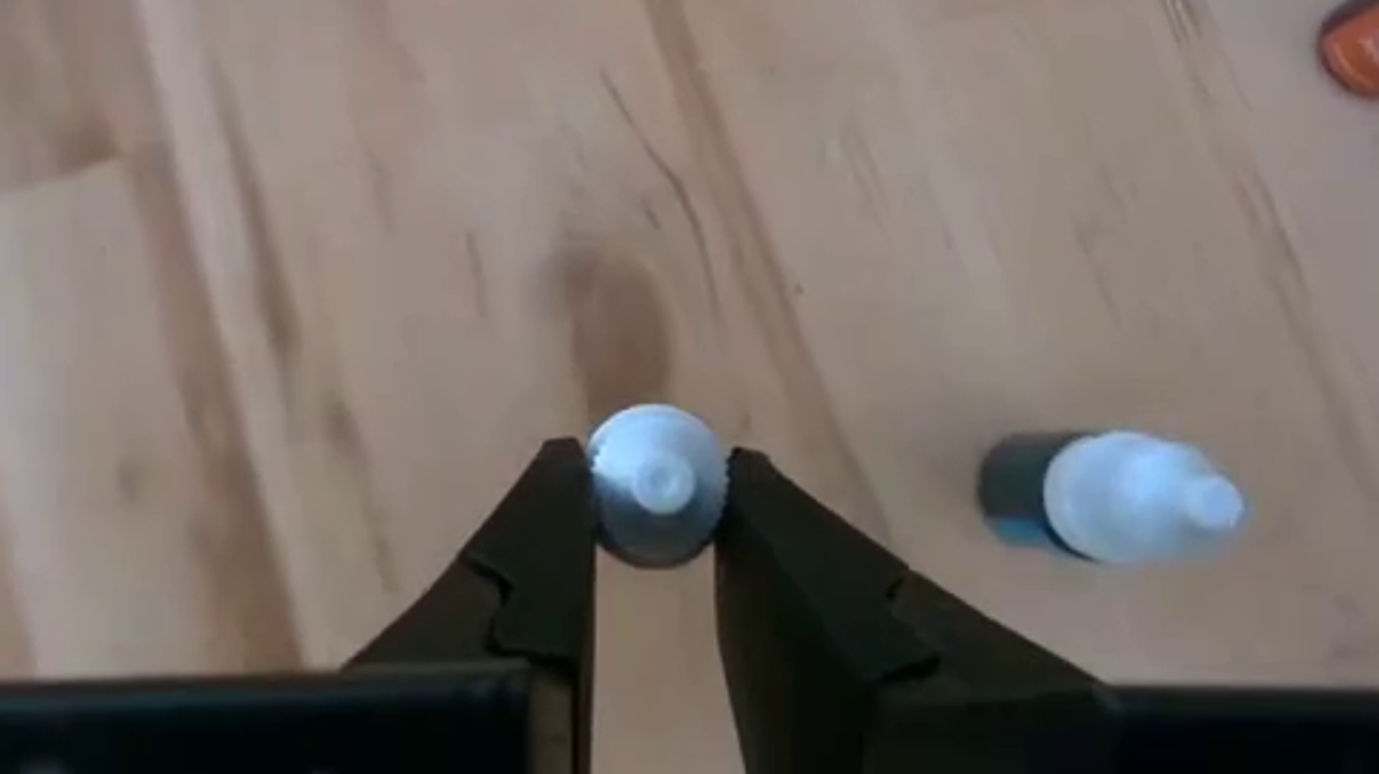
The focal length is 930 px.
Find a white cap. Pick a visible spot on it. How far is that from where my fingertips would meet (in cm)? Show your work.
Where the fingertips would meet: at (680, 500), depth ≈ 11.0 cm
White cap: at (655, 445), depth ≈ 10.4 cm
Ahead = object depth - fingertip depth = 10.4 - 11.0 = -0.6 cm
Right of the fingertips ≈ -0.3 cm
Down from the fingertips ≈ -0.7 cm
Straight-line distance = √(ahead² + right² + down²) = √((-0.6)² + (-0.3)² + (-0.7)²) = 1.0 cm
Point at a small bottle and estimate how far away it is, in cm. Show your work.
Pixel: (1113, 497)
Edge pixels: (1112, 431), (1112, 563)
Span in the image = 563 - 431 = 132 px
Physical span ≈ 1.7 cm
Distance = focal length × physical span / span in the image = 930 × 1.7 / 132 = 12.0 cm
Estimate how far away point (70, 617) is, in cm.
15.2
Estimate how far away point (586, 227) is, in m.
0.159
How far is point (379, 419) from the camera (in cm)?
15.5
